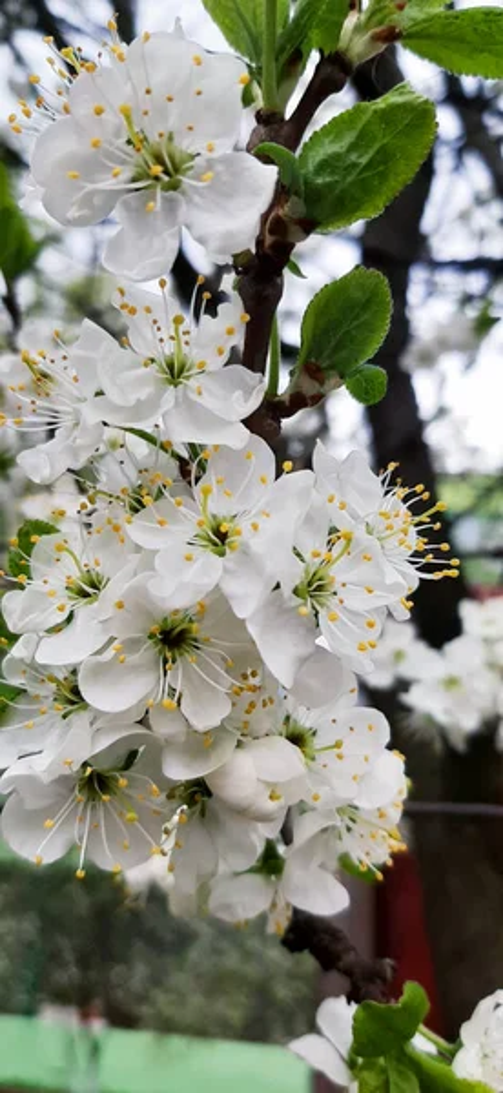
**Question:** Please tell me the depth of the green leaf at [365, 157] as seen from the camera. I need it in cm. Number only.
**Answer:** 17

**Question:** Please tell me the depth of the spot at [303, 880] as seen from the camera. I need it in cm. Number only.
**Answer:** 20

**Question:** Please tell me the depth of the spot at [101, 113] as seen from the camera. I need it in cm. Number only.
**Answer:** 16

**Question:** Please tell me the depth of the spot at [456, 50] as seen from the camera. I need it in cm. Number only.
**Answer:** 19

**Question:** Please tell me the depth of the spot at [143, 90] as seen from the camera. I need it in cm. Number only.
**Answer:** 16

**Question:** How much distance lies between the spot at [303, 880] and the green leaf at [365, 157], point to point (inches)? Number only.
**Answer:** 4

